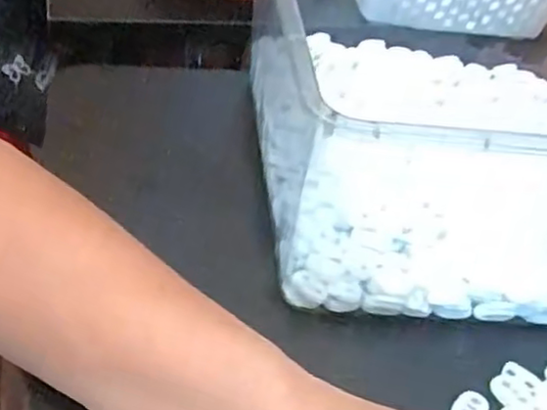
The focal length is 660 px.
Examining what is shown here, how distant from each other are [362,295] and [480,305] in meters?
0.068

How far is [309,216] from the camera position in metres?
0.413

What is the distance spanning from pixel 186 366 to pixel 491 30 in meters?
0.549

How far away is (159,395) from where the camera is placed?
23.4 centimetres

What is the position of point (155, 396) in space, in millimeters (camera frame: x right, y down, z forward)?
(-44, 70, 235)

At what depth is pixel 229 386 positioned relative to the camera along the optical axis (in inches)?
8.86

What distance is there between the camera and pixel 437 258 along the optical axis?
40.2cm

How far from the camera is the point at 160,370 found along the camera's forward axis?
0.772 feet

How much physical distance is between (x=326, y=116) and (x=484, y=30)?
1.530 feet

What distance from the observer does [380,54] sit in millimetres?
552

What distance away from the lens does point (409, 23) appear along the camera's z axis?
0.653 metres

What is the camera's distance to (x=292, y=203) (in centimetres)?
41.8

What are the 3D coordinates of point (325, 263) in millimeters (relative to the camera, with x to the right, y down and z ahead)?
(27, 34, 388)

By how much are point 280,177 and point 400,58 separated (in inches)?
7.33

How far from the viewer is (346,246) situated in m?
0.401

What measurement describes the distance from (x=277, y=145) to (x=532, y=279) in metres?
0.172

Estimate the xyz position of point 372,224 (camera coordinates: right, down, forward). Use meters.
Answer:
(0.056, 0.013, 0.413)
